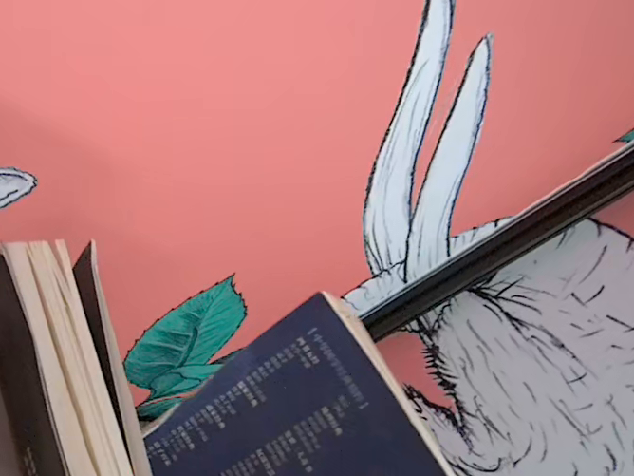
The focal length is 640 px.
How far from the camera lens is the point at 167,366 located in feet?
2.633

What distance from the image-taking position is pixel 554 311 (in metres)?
0.888

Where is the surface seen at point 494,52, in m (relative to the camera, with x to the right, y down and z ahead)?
(0.131, -0.137, 0.633)

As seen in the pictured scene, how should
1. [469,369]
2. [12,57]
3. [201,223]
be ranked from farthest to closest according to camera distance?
[469,369] → [201,223] → [12,57]

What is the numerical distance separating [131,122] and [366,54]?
18.9 centimetres

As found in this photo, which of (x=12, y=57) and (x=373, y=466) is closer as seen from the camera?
(x=373, y=466)

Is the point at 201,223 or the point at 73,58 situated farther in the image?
the point at 201,223

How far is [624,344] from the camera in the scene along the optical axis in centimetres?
85.3

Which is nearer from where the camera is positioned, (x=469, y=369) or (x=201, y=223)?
(x=201, y=223)

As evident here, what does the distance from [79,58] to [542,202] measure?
650 millimetres

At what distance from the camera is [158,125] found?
1.542 feet

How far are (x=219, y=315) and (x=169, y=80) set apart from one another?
1.194 feet

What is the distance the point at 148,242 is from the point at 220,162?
0.318 feet

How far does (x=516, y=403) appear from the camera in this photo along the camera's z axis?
0.874 meters

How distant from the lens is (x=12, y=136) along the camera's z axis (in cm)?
39.9

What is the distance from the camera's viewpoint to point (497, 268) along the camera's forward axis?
0.918m

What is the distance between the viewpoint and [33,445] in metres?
0.159

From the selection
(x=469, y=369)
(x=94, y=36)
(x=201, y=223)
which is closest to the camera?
(x=94, y=36)

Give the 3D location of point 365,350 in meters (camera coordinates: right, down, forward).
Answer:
(0.016, 0.040, 0.257)

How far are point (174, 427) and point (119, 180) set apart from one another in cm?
25.7

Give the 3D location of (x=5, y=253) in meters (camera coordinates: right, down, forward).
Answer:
(-0.088, 0.002, 0.169)

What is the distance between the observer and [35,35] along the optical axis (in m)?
0.356

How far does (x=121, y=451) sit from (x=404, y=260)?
2.419ft
